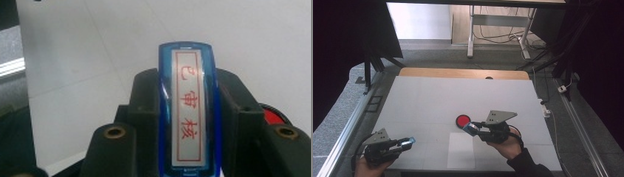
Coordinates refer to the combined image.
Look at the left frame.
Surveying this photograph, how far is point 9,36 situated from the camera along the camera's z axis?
1.423 meters

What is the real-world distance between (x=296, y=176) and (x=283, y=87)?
0.923ft

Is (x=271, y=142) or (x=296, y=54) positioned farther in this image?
(x=296, y=54)

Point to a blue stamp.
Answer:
(189, 107)

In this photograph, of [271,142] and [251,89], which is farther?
[251,89]

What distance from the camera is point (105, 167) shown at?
0.191ft

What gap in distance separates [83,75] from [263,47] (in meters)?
0.241

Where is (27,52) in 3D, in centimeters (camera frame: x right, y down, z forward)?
(-17.5, -4.9, 36.0)

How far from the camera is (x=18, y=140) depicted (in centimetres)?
35.6

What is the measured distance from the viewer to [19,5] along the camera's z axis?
431mm

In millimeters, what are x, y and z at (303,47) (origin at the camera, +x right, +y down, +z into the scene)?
(201, -55, 350)

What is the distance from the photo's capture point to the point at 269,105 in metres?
0.277

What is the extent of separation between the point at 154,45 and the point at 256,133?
0.976ft

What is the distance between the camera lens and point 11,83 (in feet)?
3.999

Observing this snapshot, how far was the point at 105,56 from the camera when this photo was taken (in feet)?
1.154

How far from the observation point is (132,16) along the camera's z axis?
1.329 ft

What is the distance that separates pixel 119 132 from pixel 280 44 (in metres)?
0.344

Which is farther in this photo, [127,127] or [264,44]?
[264,44]
